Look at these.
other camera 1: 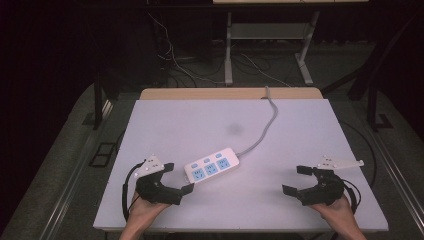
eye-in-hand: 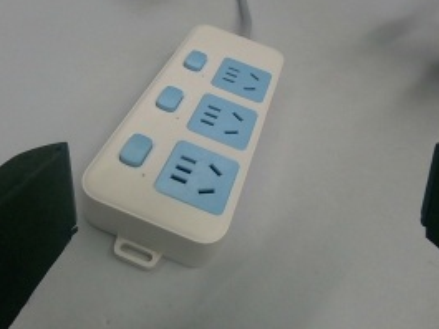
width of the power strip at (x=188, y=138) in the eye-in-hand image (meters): 0.070
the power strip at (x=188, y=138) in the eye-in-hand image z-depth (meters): 0.187
